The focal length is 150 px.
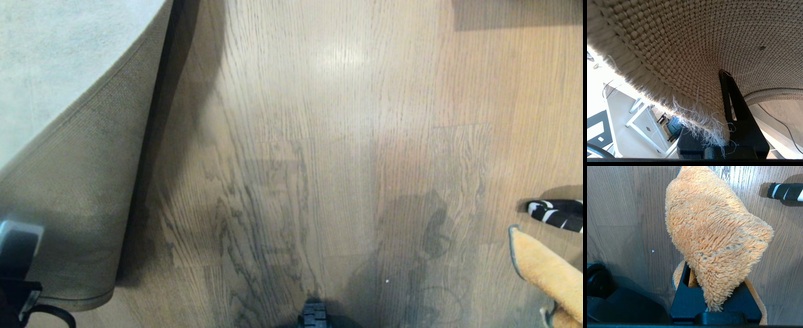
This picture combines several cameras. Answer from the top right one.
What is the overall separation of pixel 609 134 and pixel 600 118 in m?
0.19

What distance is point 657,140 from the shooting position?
3.731ft

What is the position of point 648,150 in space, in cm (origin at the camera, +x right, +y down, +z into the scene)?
(-30.2, 45.5, 96.3)

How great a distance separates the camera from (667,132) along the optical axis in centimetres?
140.8

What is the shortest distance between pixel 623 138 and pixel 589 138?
0.19m

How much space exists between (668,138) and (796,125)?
1.02 metres

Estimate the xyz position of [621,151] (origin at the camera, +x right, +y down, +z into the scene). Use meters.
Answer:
(-0.376, 0.365, 0.769)

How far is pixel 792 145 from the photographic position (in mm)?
1071

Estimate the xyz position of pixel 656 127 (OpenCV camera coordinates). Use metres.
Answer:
(-0.335, 0.413, 1.303)

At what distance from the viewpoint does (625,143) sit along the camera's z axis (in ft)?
2.77

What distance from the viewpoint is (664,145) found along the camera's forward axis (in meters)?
1.17

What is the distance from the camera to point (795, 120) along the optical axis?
742 millimetres

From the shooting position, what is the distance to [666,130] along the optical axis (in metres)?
1.43

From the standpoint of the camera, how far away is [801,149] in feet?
3.33

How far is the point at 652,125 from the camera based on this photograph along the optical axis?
1.28 meters

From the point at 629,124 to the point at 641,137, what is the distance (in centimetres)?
12.9
